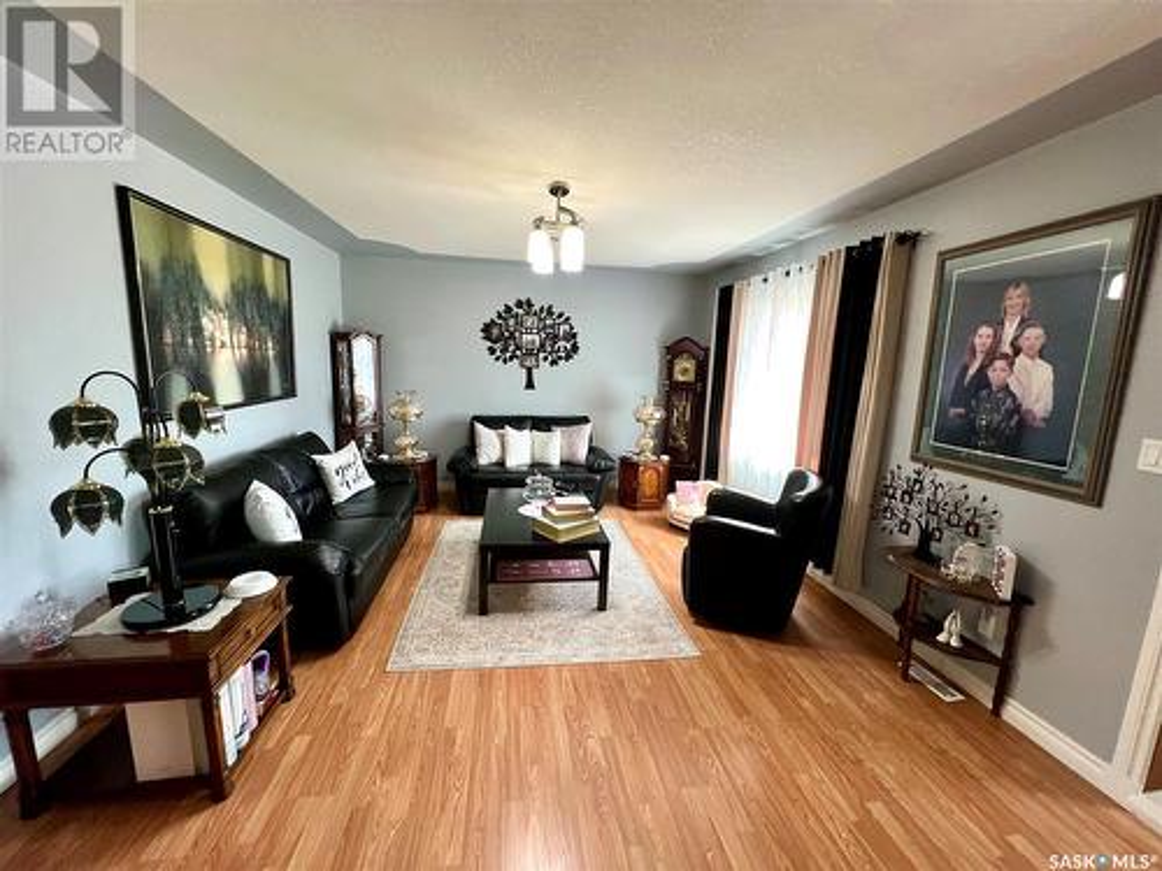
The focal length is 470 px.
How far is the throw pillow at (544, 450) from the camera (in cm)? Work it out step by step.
Edges: (555, 429), (555, 467)
True size ~ 37.1 cm
Apparent size = 467 - 429 = 38 px
Depth = focal length * true size / apparent size = 470 * 37.1 / 38 = 458.9 cm
